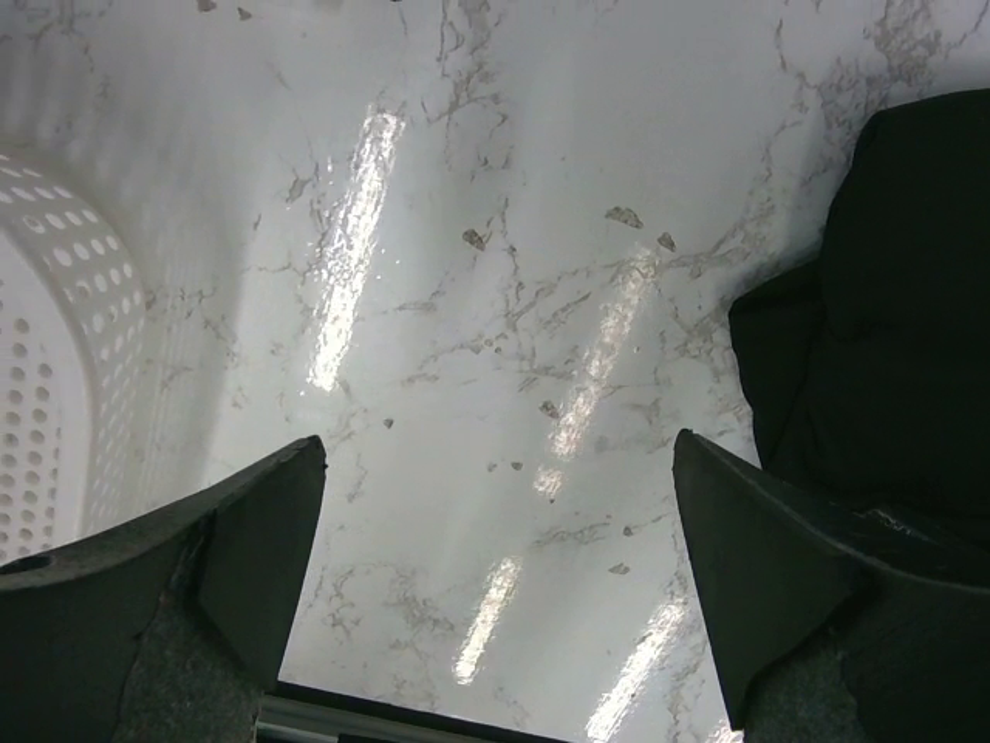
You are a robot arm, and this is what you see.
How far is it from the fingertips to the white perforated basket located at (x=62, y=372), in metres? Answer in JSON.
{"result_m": 0.129}
